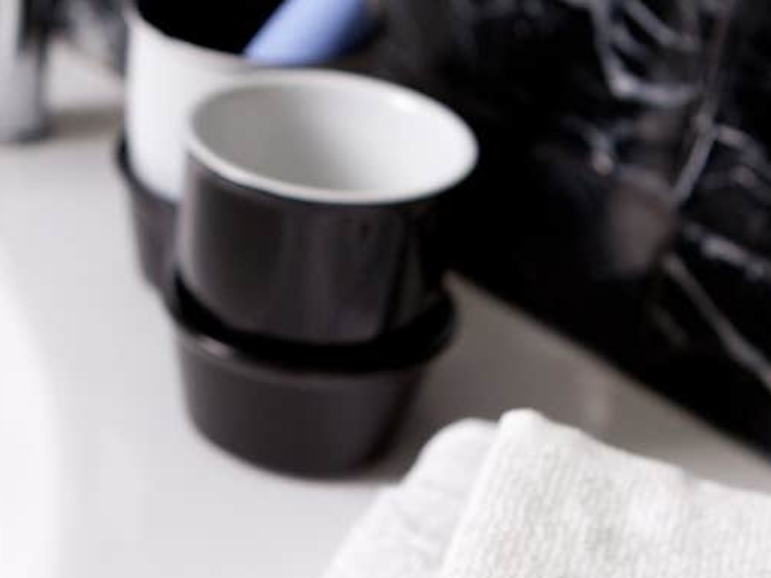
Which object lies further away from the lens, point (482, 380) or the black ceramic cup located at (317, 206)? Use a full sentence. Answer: Looking at point (482, 380) and the black ceramic cup located at (317, 206), the one further back is point (482, 380).
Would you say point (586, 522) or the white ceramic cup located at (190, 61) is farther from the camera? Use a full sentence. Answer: Seen from the camera, of point (586, 522) and the white ceramic cup located at (190, 61) the further one is the white ceramic cup located at (190, 61).
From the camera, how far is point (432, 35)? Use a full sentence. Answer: Seen from the camera, point (432, 35) lies at a depth of 74.7 cm.
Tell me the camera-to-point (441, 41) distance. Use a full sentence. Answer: Point (441, 41) sits 74.4 cm from the camera.
